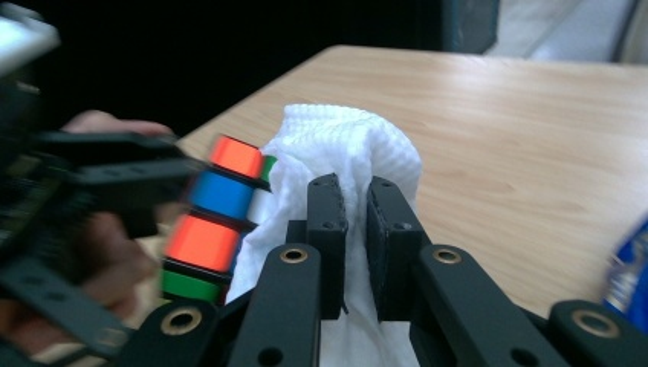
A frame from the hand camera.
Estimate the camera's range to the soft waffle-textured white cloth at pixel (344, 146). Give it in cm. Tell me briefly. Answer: It's 11.8 centimetres away.
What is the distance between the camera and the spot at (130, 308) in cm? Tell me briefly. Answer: 18.5 centimetres from the camera.
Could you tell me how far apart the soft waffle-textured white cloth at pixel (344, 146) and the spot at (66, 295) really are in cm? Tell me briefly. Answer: Estimated: 10.3 centimetres.
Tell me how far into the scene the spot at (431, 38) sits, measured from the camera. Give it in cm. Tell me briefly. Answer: I'd estimate 136.2 centimetres.
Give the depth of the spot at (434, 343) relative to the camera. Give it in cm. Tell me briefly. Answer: It's 6.7 centimetres away.
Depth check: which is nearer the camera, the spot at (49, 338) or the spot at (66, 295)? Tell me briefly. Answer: The spot at (66, 295) is nearer the lens.
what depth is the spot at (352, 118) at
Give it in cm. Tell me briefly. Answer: It's 14.5 centimetres away.
